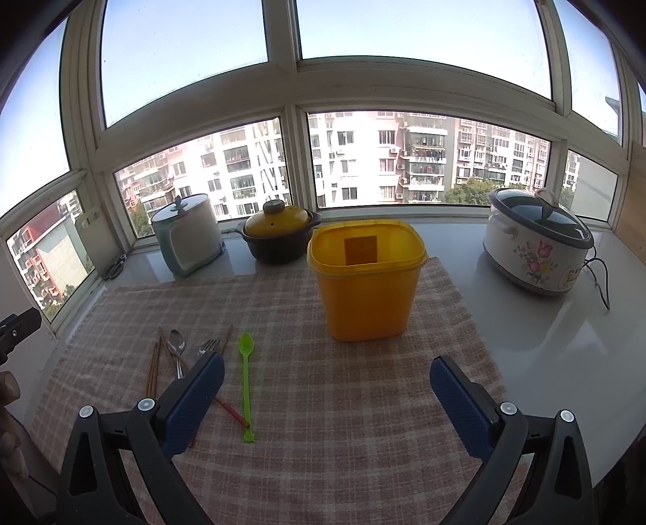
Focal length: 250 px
Q: Which is further off, pixel (534, 228) or pixel (195, 88)? Format: JSON
A: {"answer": "pixel (195, 88)"}
Q: What's the depth of pixel (519, 253) in this frame, in centimetres? Format: JSON
A: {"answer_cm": 36.2}
Q: From where this photo was taken, how far away is pixel (194, 323), in centimetres? Format: JSON
A: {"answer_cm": 41.5}
Q: is pixel (255, 85) further away than 70 cm from cam
Format: JSON
A: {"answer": false}
Q: Between pixel (202, 223) and pixel (255, 85), how far is it, in centimetres? Format: JSON
A: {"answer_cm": 36.0}
Q: What's the camera depth reading for pixel (202, 223), in centimetres? Format: JSON
A: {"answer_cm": 53.0}
